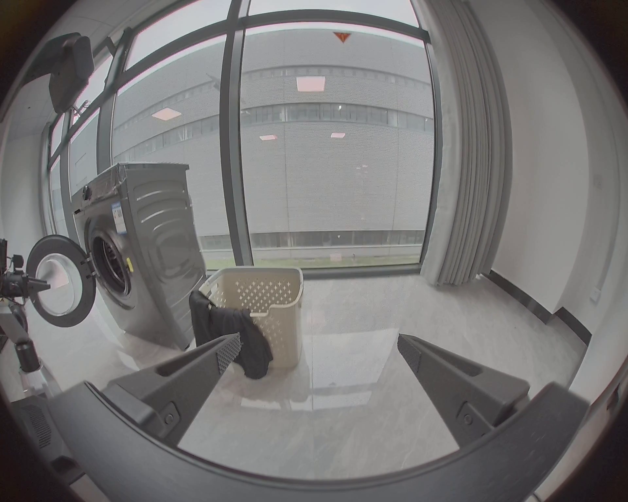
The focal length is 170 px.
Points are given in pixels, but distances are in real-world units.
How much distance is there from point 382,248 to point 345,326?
0.735m

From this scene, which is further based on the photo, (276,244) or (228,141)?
(276,244)

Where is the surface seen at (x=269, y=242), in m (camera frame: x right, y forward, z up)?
(-0.340, 1.248, 0.061)

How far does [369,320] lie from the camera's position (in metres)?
0.856

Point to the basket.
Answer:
[262, 301]

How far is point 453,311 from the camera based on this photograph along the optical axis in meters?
0.828

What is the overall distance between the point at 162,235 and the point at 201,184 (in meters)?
0.677

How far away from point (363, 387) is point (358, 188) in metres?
1.136

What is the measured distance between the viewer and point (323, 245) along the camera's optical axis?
127.4 cm

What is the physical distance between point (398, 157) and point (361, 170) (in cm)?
30.1

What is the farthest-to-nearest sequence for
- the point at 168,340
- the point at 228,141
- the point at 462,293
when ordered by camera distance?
the point at 462,293, the point at 228,141, the point at 168,340

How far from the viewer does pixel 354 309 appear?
3.131 ft

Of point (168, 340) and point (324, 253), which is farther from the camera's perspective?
point (324, 253)

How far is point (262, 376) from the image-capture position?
18.82 inches

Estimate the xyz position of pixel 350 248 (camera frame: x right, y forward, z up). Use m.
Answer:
(0.280, 1.294, 0.012)

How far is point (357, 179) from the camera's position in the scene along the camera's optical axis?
3.608 ft

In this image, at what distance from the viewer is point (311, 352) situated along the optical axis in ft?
2.250

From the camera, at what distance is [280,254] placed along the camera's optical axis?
1.288 m
